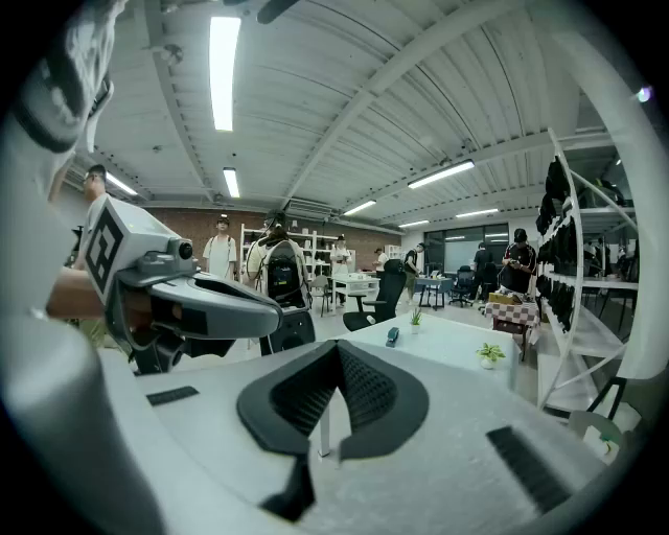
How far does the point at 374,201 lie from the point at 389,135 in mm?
1784

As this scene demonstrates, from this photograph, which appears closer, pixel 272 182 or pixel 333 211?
pixel 272 182

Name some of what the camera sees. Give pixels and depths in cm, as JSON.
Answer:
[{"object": "stapler", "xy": [391, 336], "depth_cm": 58.5}]

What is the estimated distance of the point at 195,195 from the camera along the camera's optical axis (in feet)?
11.050

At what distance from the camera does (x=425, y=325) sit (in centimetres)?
77.1

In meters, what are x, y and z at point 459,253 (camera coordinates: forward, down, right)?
(4.814, -0.308, 4.434)

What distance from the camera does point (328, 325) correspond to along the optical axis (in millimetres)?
2617

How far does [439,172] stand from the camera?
80.08 inches

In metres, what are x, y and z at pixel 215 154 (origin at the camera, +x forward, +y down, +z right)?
(2.024, -1.904, -2.129)

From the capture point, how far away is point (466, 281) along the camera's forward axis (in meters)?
3.703

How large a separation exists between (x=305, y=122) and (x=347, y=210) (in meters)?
3.075

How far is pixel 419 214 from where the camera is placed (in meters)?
4.671

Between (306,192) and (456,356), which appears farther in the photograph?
(306,192)

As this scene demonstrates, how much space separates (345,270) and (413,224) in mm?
3197

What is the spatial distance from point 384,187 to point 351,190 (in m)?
0.816

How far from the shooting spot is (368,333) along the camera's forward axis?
718 mm

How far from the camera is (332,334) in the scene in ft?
7.418

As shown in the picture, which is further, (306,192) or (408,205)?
(408,205)
